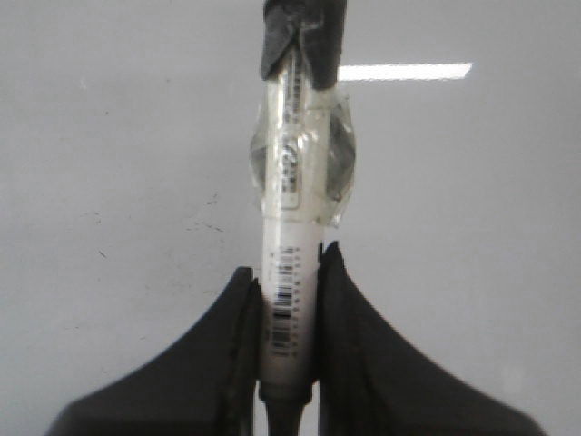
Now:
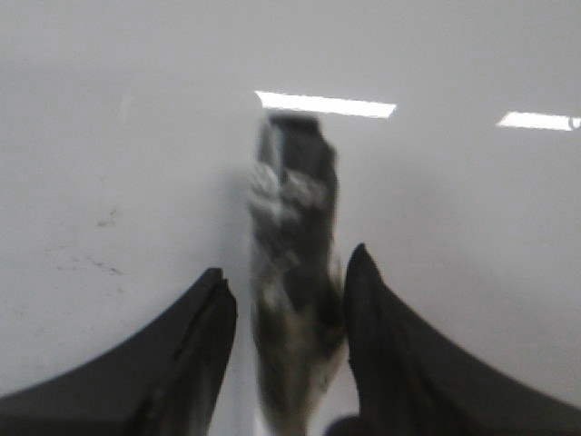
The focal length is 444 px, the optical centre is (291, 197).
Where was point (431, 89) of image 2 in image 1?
[409, 100]
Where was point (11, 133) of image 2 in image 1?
[155, 154]
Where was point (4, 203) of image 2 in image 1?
[154, 194]
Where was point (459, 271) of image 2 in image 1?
[441, 221]
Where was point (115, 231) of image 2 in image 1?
[215, 206]
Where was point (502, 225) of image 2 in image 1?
[470, 188]
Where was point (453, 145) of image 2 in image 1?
[428, 136]
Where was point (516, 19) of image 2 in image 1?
[467, 45]
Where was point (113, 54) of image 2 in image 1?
[206, 103]
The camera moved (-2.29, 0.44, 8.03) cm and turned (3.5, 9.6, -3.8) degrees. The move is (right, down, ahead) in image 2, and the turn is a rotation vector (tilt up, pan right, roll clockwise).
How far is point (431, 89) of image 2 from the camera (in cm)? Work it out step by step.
In image 1: (409, 100)
Lens distortion: small
Corrected for the turn = (409, 100) rotated by (-3.5, -9.6, 3.8) degrees = (336, 136)
Disparity in x = 336 - 431 = -95 px
Pixels from centre = 336 - 291 = 45 px
Depth = (focal length · move right - pixels from centre · move ahead) / disparity = (444 · (-2.29) - 45 · 8.03) / (-95) = (-1016.76 - 361.35) / (-95) = -1378.11 / (-95) = 14.5 cm
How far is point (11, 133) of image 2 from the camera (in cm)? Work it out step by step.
In image 1: (155, 154)
Lens distortion: small
Corrected for the turn = (155, 154) rotated by (-3.5, -9.6, 3.8) degrees = (72, 167)
Disparity in x = 72 - 11 = 61 px
Pixels from centre = 72 - 291 = -219 px
Depth = (focal length · move right - pixels from centre · move ahead) / disparity = (444 · (-2.29) - (-219) · 8.03) / 61 = (-1016.76 - (-1758.57)) / 61 = 741.81 / 61 = 12.2 cm
